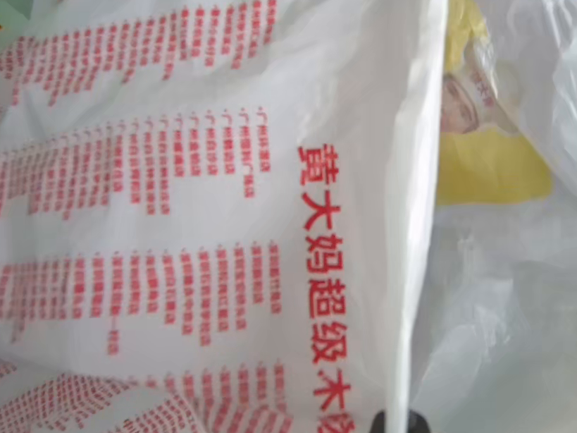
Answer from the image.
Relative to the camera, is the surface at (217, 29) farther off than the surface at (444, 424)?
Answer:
no
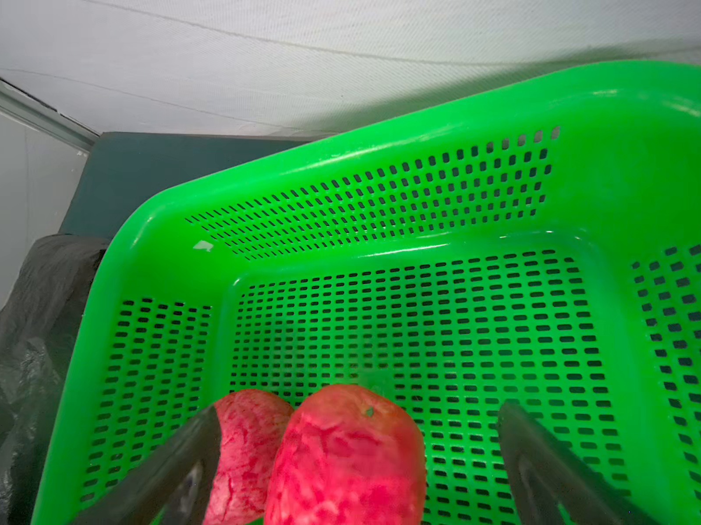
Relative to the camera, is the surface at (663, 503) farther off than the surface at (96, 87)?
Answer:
no
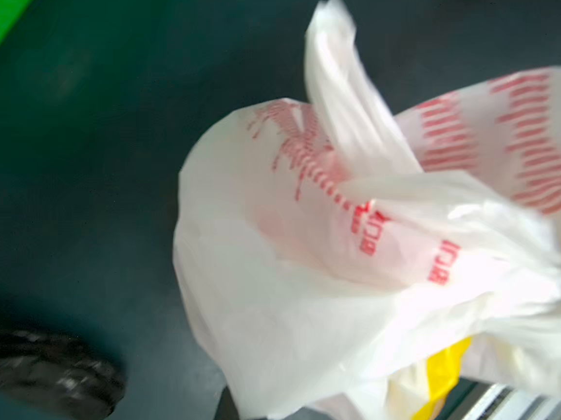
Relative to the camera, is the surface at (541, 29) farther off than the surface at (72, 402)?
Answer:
yes
